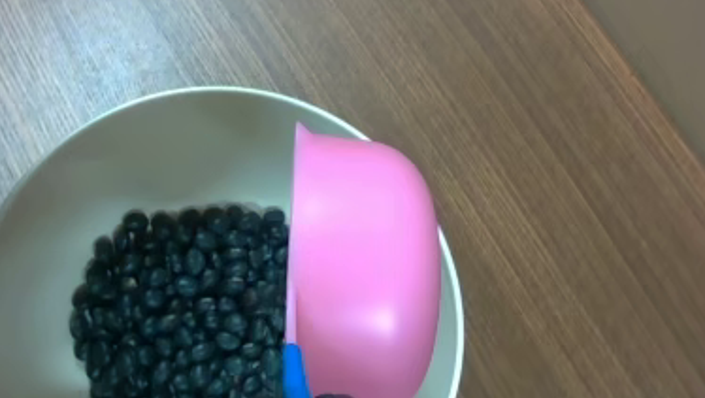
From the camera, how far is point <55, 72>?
About 32.2 centimeters from the camera.
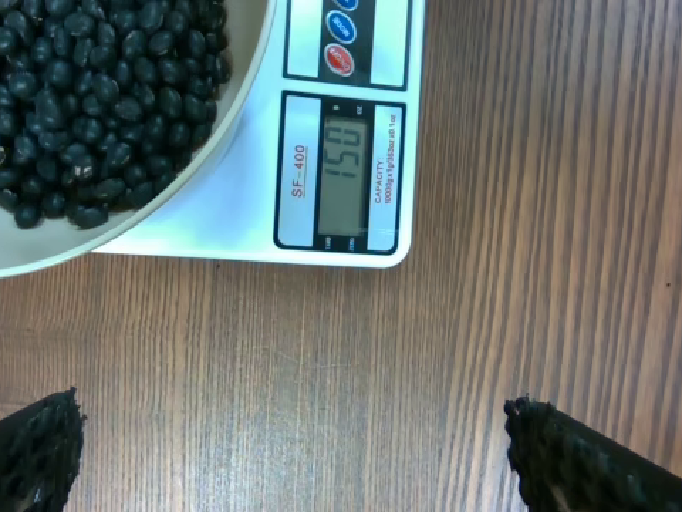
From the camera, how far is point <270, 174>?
About 19.5 centimeters from the camera.
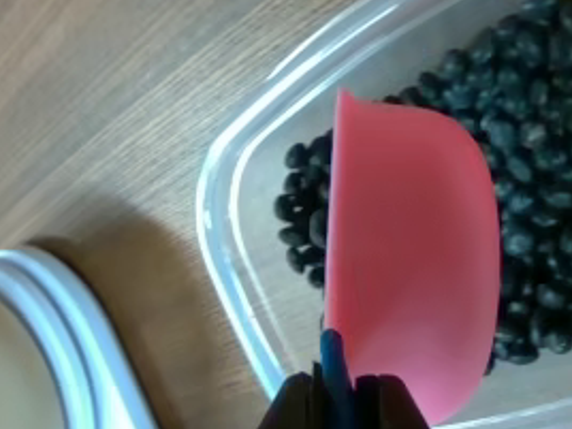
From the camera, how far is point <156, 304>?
About 37.4 centimeters from the camera.
